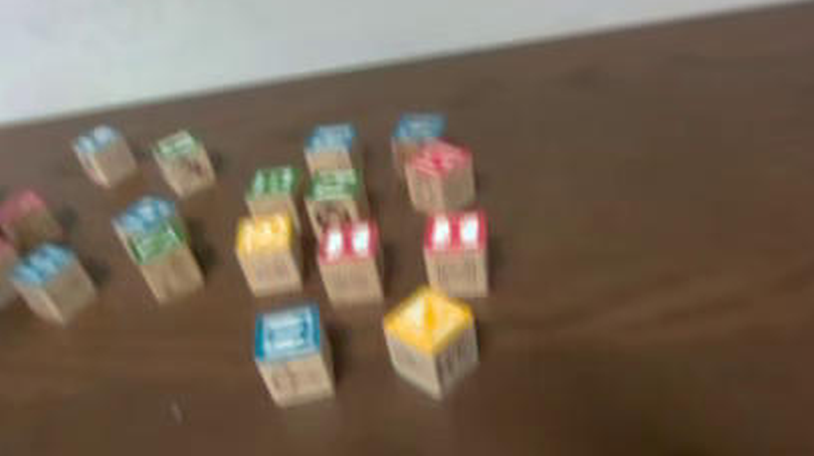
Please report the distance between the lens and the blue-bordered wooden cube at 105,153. I'd estimate 49.0 centimetres.
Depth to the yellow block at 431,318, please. Roughly 29.1 centimetres.
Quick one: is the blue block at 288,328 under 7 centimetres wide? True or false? true
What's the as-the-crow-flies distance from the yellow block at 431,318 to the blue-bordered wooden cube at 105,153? They're about 32.6 centimetres apart.
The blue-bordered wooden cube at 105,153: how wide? roughly 3.8 centimetres
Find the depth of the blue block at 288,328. The depth is 30.3 centimetres.
